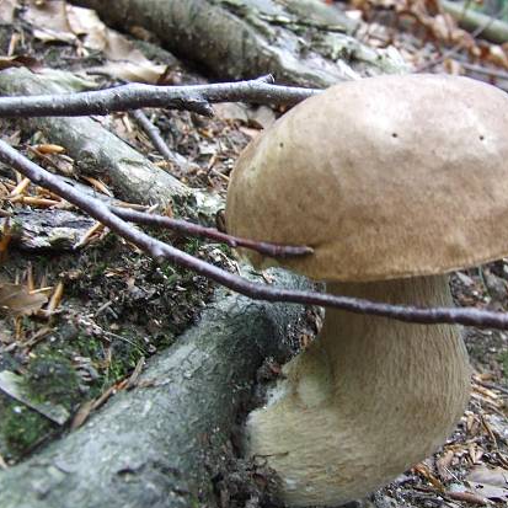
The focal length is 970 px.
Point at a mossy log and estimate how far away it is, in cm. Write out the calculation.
Position in the image: (101, 144)
Edge pixels: (0, 73), (212, 218)
Span in the image = sqrt((212 - 0)^2 + (218 - 73)^2) = 257 px
Real span ≈ 9.8 cm
Depth = focal length * real span / span in the image = 970 * 9.8 / 257 = 37.0 cm
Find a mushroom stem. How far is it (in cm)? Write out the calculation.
Position in the image: (363, 399)
Edge pixels: (282, 495), (449, 293)
Span in the image = sqrt((449 - 282)^2 + (495 - 293)^2) = 262 px
Real span ≈ 8.1 cm
Depth = focal length * real span / span in the image = 970 * 8.1 / 262 = 30.0 cm
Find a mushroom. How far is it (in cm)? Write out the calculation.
Position in the image: (392, 249)
Edge pixels: (315, 503), (440, 75)
Span in the image = sqrt((440 - 315)^2 + (503 - 75)^2) = 446 px
Real span ≈ 12.3 cm
Depth = focal length * real span / span in the image = 970 * 12.3 / 446 = 26.8 cm
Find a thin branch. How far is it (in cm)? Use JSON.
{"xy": [228, 95], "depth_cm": 33.6}
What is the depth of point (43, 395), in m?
0.27
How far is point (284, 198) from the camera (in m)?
0.27
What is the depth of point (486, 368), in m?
0.43
